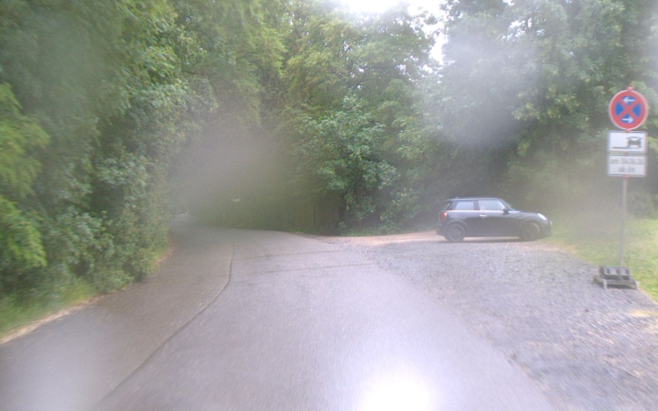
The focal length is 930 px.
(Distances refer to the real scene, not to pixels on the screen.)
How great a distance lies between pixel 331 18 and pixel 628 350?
40.2 meters

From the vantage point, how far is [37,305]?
45.7 ft

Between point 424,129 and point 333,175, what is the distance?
456 cm

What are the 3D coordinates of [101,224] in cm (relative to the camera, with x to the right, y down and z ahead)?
(-367, 29, 1535)

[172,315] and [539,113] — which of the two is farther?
[539,113]

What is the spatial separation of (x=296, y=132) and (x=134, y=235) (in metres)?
29.6

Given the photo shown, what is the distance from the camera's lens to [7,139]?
11.3m

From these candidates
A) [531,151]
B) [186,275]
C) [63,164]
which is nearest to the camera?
[63,164]

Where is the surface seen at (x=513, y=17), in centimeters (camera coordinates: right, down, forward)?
(794, -775, 3961)

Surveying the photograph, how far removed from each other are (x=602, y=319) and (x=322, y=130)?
104 ft

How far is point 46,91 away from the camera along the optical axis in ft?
47.2

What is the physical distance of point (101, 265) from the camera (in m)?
17.8

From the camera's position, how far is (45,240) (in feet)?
45.8

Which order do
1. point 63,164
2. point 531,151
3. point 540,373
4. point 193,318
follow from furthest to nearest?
point 531,151
point 63,164
point 193,318
point 540,373

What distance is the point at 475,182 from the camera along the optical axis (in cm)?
4451

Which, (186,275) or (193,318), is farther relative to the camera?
(186,275)

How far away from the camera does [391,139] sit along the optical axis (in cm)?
4384

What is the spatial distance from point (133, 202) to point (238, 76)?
20346 millimetres

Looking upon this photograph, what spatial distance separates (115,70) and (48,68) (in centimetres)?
143

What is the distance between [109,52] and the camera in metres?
16.7

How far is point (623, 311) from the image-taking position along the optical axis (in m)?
11.7

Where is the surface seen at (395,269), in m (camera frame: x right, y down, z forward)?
(1.44, 1.32, 19.95)
